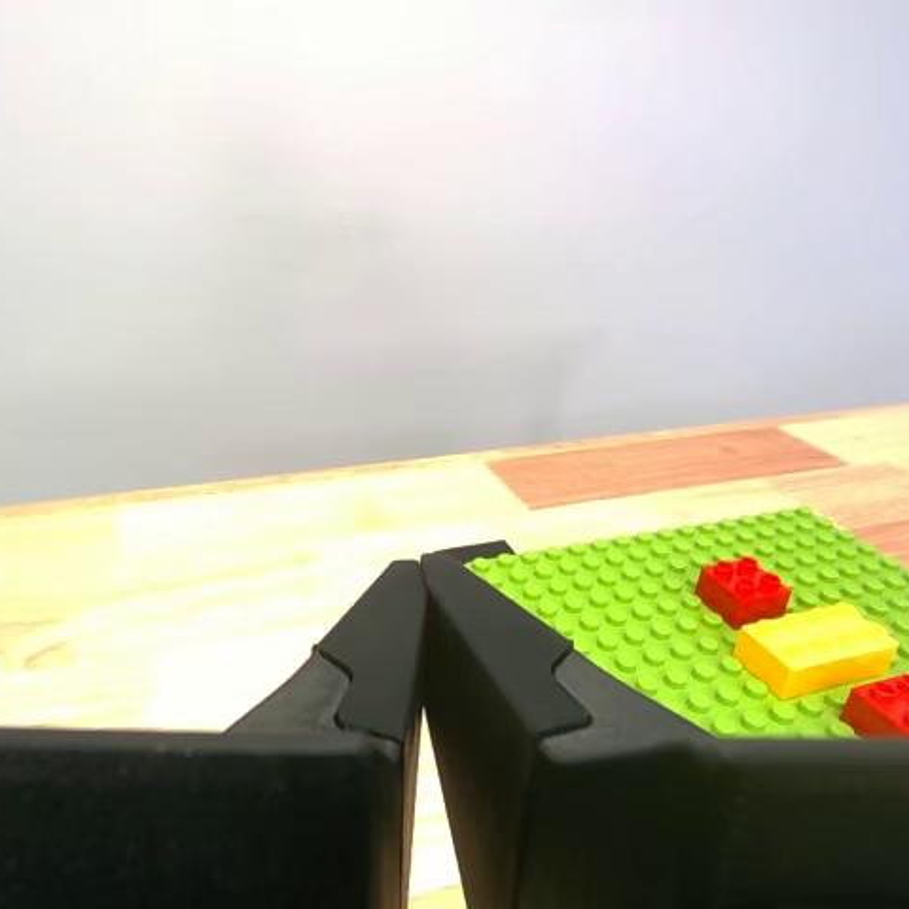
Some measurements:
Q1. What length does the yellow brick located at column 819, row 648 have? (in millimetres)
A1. 69 millimetres

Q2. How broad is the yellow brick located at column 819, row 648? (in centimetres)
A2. 3.7 centimetres

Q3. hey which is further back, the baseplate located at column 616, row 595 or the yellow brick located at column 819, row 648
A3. The baseplate

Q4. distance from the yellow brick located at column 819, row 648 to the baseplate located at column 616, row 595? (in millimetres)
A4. 98 millimetres

